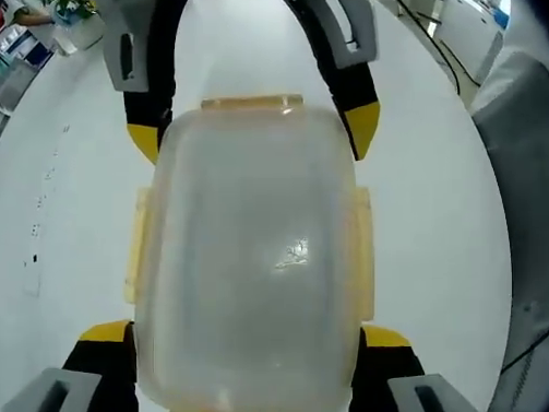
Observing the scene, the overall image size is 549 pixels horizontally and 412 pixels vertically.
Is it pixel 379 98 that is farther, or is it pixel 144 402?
pixel 379 98

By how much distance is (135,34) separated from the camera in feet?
0.234

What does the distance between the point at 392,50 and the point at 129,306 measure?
45.5cm

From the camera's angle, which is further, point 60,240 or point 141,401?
point 60,240

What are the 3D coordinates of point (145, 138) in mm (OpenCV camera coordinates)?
(-75, -41, 118)

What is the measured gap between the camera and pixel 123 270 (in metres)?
0.169

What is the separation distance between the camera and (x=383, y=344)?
77mm

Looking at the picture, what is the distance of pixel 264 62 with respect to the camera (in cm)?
24.7

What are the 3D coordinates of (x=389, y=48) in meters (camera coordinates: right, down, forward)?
(0.180, -0.237, 0.257)

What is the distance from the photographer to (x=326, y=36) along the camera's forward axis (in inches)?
3.04

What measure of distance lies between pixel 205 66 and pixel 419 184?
0.283 m

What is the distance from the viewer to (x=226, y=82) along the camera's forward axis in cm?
23.7

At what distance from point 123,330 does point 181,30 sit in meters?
0.464

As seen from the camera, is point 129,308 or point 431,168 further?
point 431,168

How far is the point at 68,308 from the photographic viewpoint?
0.508 ft

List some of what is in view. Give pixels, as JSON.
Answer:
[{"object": "container", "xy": [246, 277]}, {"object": "yellow latches", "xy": [365, 249]}, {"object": "white table", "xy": [44, 211]}]

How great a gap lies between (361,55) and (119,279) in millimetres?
238

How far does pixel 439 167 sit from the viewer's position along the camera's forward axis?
0.187m
